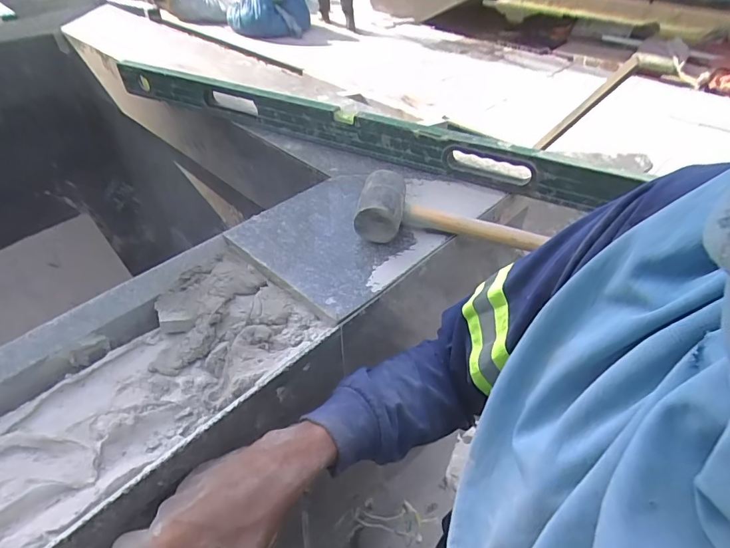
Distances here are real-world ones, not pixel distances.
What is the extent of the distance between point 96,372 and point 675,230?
0.489m

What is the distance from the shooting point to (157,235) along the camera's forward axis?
157.0 cm

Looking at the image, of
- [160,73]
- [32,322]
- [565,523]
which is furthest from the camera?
[32,322]

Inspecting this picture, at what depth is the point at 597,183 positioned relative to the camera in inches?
20.83

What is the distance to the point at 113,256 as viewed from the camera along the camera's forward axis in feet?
4.996

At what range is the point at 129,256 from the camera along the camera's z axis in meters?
1.626

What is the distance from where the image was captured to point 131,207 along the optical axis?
149.3cm

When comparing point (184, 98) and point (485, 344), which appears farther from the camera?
point (184, 98)

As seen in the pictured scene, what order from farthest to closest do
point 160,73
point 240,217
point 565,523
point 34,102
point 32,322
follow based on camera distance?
point 32,322, point 34,102, point 240,217, point 160,73, point 565,523

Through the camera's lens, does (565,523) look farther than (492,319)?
No

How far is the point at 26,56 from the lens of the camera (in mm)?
1088

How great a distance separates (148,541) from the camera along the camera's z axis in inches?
11.71

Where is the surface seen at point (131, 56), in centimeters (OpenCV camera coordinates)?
(-60.9, -56.6, 112.3)

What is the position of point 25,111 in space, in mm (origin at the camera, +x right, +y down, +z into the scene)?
(-933, -447, 1184)

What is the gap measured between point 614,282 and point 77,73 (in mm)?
1412

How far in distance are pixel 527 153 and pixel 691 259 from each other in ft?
1.212

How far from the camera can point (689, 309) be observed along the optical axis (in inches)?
7.27

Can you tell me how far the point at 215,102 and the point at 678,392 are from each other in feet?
2.560

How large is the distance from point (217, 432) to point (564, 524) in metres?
0.267

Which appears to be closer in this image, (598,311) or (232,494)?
(598,311)

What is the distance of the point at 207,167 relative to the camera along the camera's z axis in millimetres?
925

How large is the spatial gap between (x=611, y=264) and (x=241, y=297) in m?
0.371

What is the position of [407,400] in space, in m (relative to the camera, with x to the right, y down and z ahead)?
(0.039, 0.116, 0.395)
